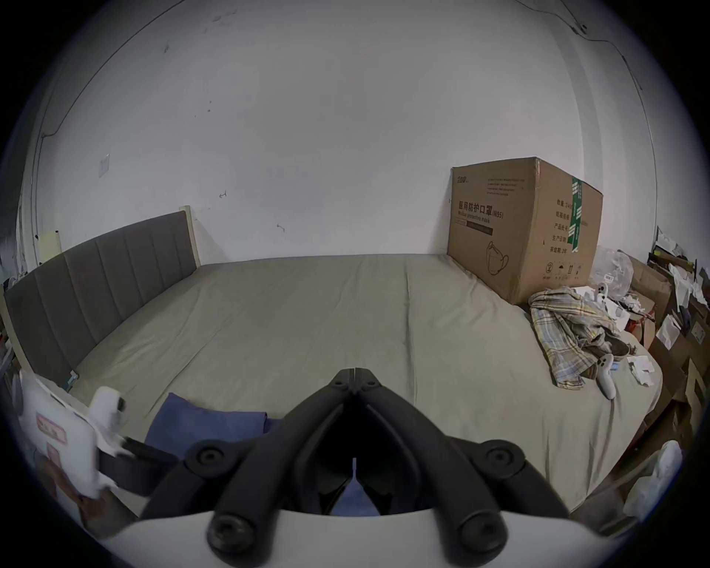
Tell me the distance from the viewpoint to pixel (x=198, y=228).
100 centimetres
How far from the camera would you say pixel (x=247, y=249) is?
108 centimetres
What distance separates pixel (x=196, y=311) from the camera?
57 centimetres
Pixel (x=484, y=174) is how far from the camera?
69 centimetres
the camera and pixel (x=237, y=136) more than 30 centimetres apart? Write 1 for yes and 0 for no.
1
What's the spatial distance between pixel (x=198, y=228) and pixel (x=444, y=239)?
145 centimetres
